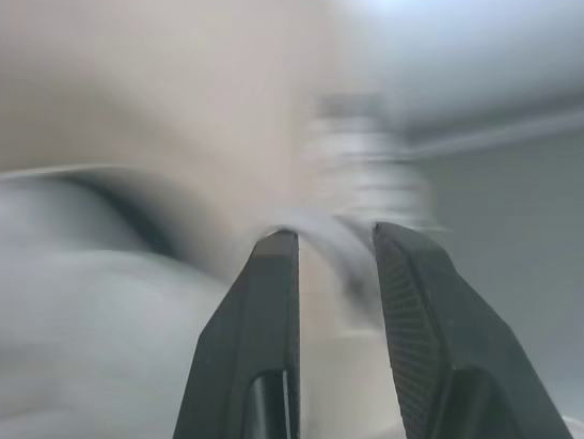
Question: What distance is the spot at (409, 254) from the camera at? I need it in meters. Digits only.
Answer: 0.074

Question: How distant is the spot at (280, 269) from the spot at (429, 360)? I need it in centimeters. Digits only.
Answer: 2.9

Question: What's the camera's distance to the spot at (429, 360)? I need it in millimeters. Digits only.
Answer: 63

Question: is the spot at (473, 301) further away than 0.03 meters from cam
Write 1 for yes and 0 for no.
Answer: 1

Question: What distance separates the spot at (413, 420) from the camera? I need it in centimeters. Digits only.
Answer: 7.0

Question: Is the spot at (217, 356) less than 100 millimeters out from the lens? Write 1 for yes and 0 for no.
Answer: 1

